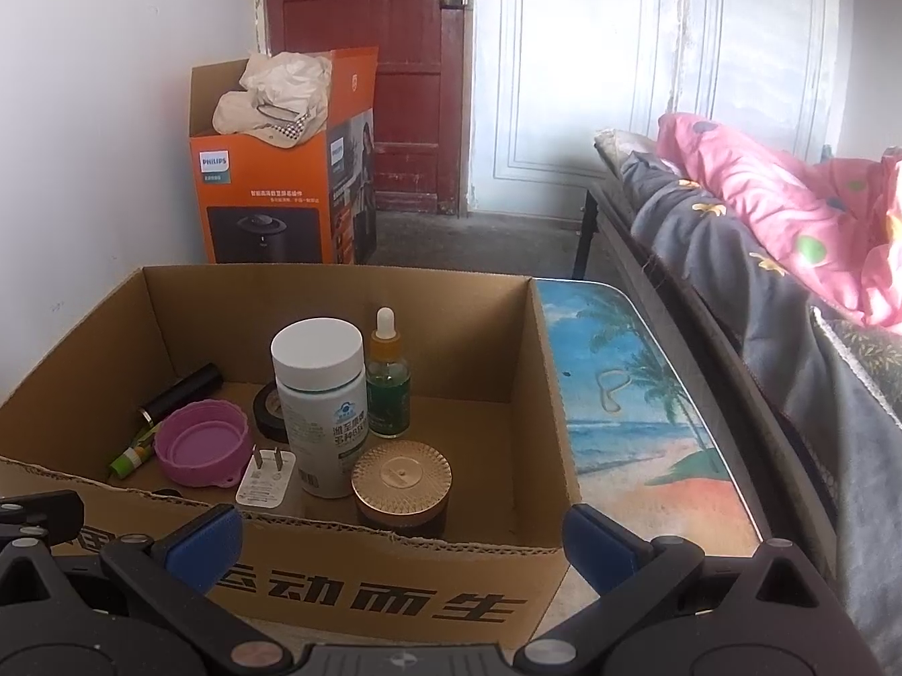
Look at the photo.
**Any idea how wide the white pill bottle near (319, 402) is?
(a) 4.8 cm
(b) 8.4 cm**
a

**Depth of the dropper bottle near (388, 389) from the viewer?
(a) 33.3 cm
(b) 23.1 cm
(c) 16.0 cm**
a

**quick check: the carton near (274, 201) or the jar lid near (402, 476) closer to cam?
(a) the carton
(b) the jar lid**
b

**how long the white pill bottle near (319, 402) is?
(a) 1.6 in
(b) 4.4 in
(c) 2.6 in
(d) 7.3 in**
b

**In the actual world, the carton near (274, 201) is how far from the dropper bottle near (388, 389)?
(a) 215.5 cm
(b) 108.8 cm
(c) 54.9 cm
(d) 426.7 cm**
b

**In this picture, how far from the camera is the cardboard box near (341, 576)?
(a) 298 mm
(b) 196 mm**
b

